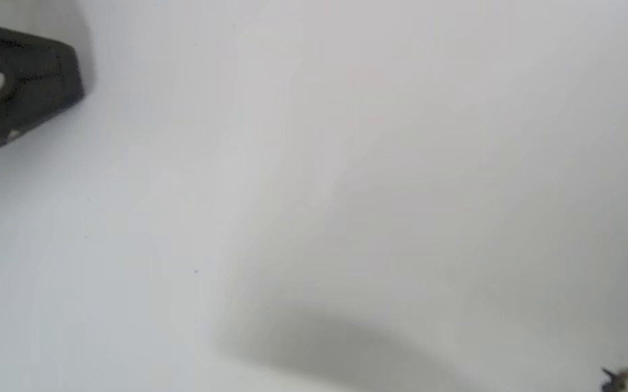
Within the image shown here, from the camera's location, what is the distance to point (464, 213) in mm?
115

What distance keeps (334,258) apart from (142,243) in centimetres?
7.1

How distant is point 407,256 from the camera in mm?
126

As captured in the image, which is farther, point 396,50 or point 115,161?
point 115,161

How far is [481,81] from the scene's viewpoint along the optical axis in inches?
4.40

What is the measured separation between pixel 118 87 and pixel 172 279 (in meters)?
0.074

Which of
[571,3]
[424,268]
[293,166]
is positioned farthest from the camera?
[293,166]

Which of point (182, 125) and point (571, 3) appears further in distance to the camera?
point (182, 125)

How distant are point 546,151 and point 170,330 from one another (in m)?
0.129

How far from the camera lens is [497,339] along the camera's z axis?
0.362 feet

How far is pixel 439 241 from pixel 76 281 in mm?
131

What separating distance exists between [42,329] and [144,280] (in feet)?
0.154

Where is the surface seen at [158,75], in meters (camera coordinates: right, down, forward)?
(-0.057, -0.043, 0.178)

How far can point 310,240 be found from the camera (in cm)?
14.2

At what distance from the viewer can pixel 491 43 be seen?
0.362 feet

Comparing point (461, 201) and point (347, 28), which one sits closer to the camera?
point (461, 201)

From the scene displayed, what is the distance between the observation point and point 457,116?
116mm

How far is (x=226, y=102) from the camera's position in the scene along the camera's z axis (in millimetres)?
161

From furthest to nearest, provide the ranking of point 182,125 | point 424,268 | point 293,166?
1. point 182,125
2. point 293,166
3. point 424,268

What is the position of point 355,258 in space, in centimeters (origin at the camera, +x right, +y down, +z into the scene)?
(1.3, 1.7, 13.5)

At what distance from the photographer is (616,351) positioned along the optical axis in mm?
92

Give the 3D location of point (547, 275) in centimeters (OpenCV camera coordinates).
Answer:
(5.4, 1.7, 10.2)

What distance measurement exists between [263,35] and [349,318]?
0.091 meters
